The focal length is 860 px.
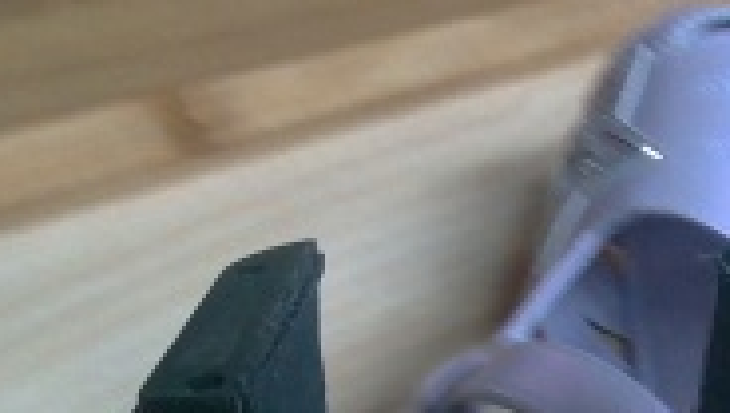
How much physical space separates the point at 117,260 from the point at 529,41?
0.454ft

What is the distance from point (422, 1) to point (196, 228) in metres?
0.112

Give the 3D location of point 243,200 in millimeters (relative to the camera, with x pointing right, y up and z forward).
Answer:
(-30, 1, 219)

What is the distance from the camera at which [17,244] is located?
0.202m

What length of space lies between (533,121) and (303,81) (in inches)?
2.71

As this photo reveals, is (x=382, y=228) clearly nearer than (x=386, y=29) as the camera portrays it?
Yes

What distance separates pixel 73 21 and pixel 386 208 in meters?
0.101

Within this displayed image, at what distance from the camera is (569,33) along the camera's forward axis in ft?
0.884

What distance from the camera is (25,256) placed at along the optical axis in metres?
0.200

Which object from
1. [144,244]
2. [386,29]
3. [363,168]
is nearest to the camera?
[144,244]

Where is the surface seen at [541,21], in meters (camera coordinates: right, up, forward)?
(0.055, 0.057, 0.271)

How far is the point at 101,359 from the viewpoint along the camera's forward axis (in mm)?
185

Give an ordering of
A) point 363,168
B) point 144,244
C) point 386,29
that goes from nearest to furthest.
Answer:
point 144,244 < point 363,168 < point 386,29

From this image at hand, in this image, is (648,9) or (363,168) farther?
(648,9)

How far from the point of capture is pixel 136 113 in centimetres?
22.0

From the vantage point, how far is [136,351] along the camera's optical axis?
0.616ft

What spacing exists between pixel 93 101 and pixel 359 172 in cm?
7.0

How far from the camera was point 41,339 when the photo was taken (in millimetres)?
187

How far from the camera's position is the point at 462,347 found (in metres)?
0.200

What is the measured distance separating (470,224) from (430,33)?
0.212 feet

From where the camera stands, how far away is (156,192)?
0.217m

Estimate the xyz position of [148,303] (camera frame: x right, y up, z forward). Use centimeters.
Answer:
(-4.8, -2.2, 19.6)
